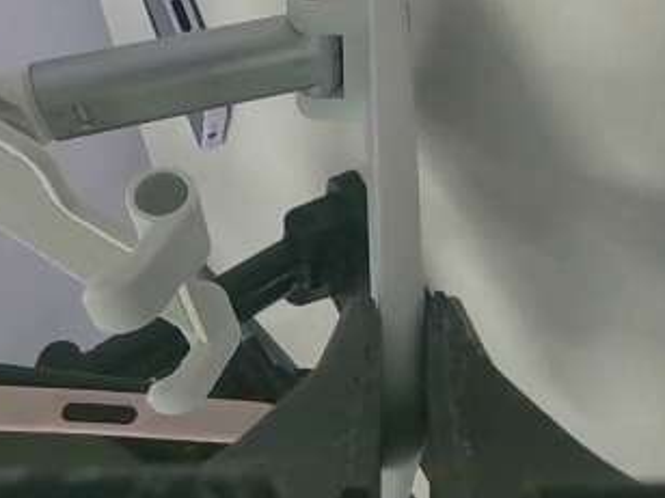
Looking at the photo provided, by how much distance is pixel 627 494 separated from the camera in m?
0.033

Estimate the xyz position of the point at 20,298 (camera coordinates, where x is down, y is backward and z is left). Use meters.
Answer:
(0.052, -0.932, 0.328)

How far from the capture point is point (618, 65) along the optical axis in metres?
0.137

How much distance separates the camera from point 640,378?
0.529 feet

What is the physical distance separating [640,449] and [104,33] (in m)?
0.830

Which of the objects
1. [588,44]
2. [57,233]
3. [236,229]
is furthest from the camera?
[236,229]

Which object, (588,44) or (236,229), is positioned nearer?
(588,44)

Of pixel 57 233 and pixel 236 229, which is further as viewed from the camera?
pixel 236 229

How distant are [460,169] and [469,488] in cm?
14.5

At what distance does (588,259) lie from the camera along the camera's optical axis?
6.51 inches

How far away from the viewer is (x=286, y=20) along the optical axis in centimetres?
18.6

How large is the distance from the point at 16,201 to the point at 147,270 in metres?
0.041

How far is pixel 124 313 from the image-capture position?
5.85 inches

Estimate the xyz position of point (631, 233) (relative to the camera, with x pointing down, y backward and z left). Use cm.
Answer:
(-0.3, -14.9, -5.5)

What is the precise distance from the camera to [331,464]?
8.0 cm

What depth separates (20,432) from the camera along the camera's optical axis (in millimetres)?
230

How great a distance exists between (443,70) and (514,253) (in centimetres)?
4.7

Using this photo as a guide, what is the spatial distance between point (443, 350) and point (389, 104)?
53 millimetres

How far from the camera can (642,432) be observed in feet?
0.547

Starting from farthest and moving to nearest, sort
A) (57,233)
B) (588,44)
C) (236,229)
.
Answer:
(236,229)
(57,233)
(588,44)

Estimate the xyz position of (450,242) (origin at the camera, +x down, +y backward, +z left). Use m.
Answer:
(-0.002, -0.228, -0.032)

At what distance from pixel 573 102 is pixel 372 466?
96 mm
